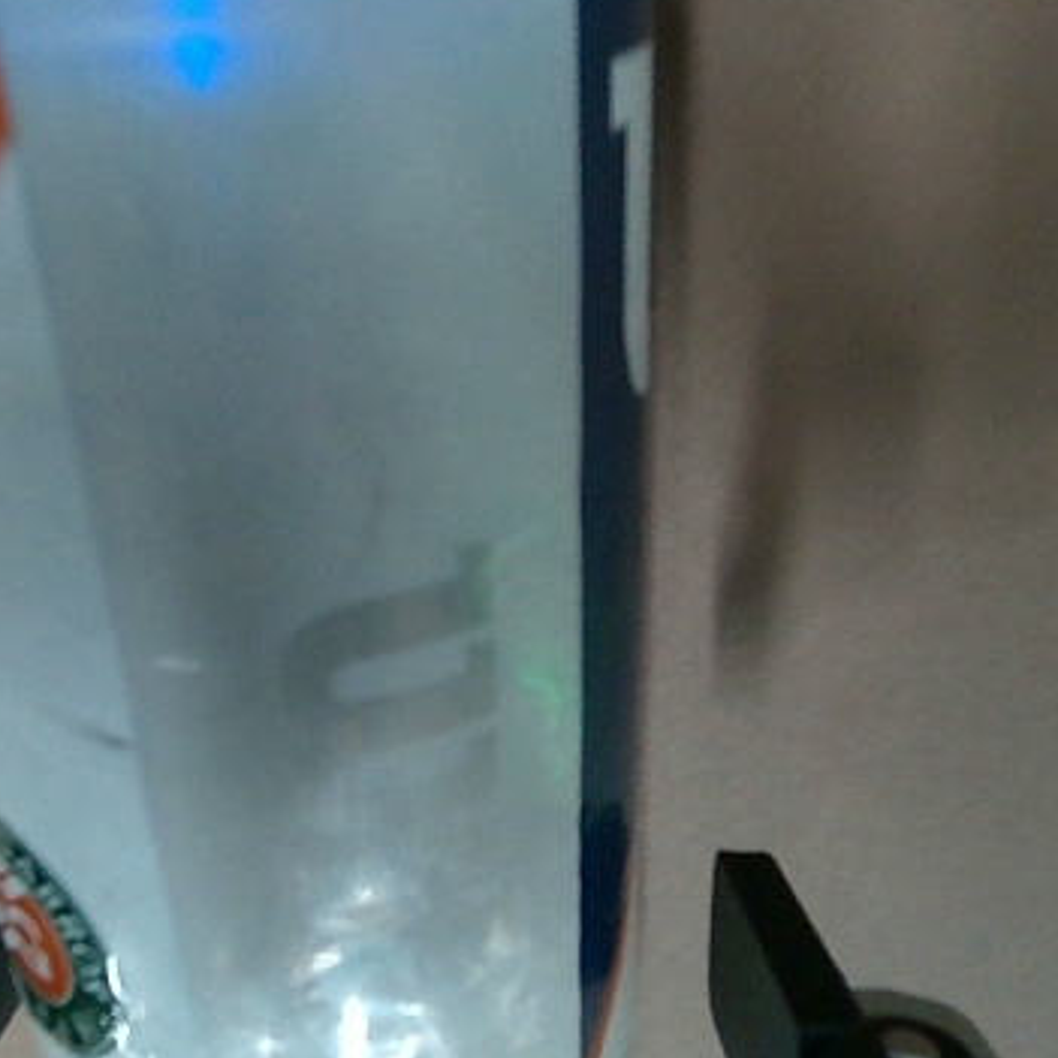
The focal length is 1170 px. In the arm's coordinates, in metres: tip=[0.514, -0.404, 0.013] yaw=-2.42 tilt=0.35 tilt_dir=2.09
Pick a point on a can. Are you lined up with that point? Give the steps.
Can: pixel (209, 85)
Where the gripper would land: (388, 805)
Offset right in the image ≈ 0.001 m
Offset up in the image ≈ 0.116 m
Image right, in the arm's axes = (cos(yaw), sin(yaw)) = (cos(-2.42), sin(-2.42)) = (-0.751, -0.661)
Image up, in the arm's axes = (-sin(yaw), cos(yaw)) = (0.661, -0.751)
Move = offset right × image right + offset up × image up = 0.001 × (-0.751, -0.661) + 0.116 × (0.661, -0.751) = (0.076, -0.088) m
Goal = tip + move = (0.514, -0.404) + (0.076, -0.088) = (0.590, -0.492) m
Length of the move = √(0.076² + (-0.088)²) = 0.116 m
Lined up (within 0.02 m)? 0.116 ≥ 0.02, so no
